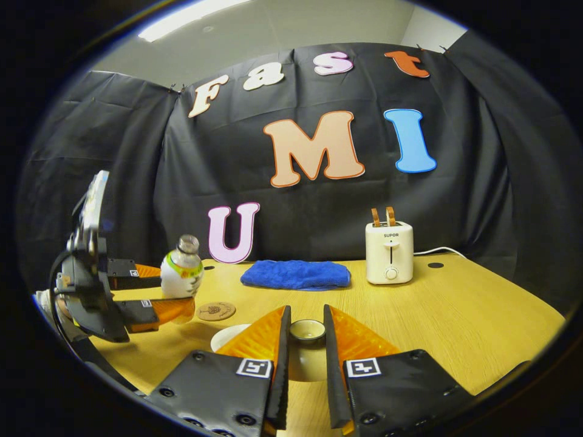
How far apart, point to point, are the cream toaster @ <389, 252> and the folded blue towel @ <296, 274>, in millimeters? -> 285
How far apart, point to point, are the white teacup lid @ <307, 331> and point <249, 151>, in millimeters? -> 889
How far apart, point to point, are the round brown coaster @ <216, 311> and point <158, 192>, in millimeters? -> 1016
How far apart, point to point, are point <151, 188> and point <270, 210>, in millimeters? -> 847
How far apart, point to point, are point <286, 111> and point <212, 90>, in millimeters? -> 703
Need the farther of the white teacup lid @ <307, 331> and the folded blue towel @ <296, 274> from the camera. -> folded blue towel
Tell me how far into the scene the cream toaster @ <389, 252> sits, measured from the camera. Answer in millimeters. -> 428
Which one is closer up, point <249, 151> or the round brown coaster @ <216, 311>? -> round brown coaster @ <216, 311>
